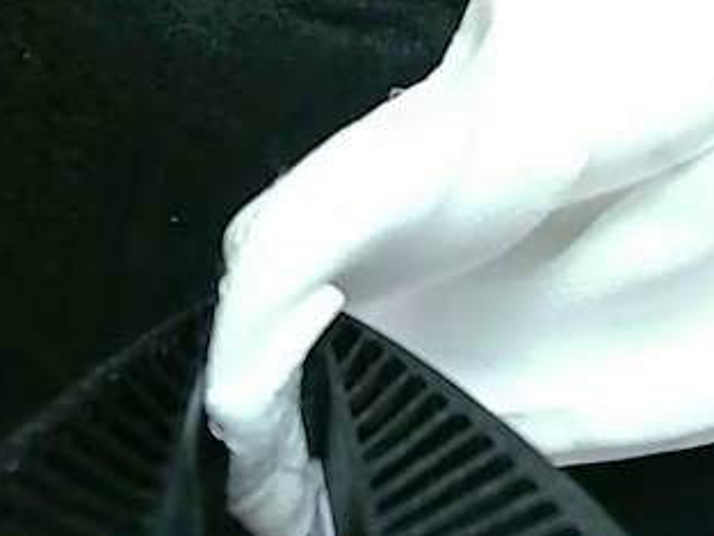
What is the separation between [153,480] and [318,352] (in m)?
0.030

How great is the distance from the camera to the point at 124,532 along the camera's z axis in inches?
3.69

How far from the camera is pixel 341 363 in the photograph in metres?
0.119

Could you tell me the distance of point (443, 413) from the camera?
0.355ft

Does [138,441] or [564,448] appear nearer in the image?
[138,441]

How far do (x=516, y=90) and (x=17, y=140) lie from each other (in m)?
0.089

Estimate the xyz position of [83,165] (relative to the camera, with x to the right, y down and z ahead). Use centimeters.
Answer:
(-4.7, -1.7, 17.6)

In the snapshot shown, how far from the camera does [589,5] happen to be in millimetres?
140

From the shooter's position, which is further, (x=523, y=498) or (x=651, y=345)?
(x=651, y=345)

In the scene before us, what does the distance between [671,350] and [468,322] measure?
3.0 centimetres

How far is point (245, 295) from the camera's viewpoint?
0.125m

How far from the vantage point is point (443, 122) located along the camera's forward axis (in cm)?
13.6

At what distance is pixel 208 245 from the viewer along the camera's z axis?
0.576 ft

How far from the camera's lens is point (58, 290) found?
0.175 m

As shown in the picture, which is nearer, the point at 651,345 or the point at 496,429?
the point at 496,429

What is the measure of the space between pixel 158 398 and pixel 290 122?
7.6 centimetres

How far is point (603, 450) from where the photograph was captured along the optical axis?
0.504 ft

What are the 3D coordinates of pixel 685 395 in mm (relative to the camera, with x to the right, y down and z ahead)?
(47, 18, 152)

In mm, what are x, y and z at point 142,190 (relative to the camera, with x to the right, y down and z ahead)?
(-36, -13, 176)

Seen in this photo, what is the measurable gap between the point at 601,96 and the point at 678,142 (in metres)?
0.014
